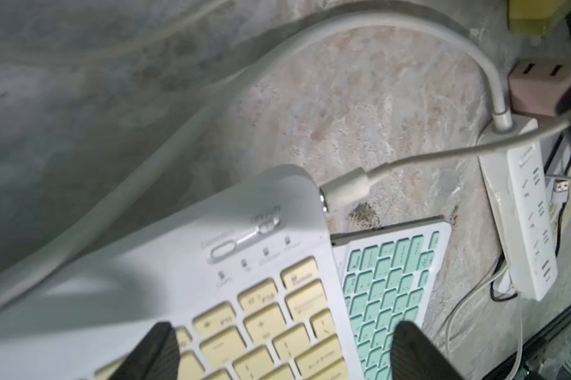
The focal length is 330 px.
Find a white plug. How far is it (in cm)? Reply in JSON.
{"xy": [513, 175], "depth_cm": 25.7}
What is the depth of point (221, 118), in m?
0.143
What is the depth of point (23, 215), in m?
0.114
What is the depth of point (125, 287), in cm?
10.8
